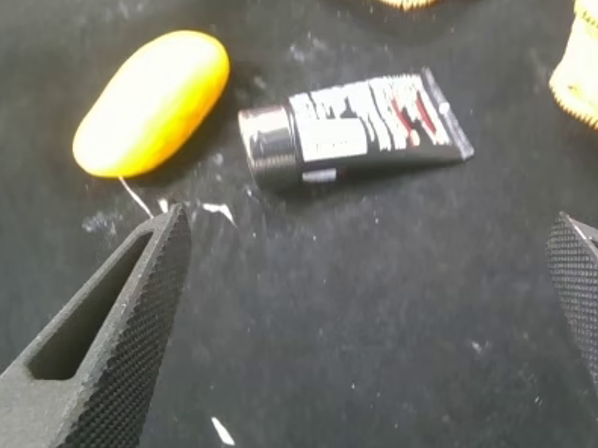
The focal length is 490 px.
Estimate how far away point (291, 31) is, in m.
0.368
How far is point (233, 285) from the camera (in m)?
0.290
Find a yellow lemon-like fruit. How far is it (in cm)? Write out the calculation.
Location: (161, 94)
Edge pixels: (96, 175), (208, 36)
Span in pixels = sqrt((208 - 96)^2 + (175 - 36)^2) = 179 px
True span ≈ 11.8 cm
Depth = focal length * true span / span in pixels = 490 * 11.8 / 179 = 32.3 cm
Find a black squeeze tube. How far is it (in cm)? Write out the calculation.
Location: (370, 124)
Edge pixels: (247, 152), (453, 113)
Span in pixels = sqrt((453 - 247)^2 + (152 - 113)^2) = 210 px
True span ≈ 13.0 cm
Depth = focal length * true span / span in pixels = 490 * 13.0 / 210 = 30.3 cm
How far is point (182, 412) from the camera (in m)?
0.264
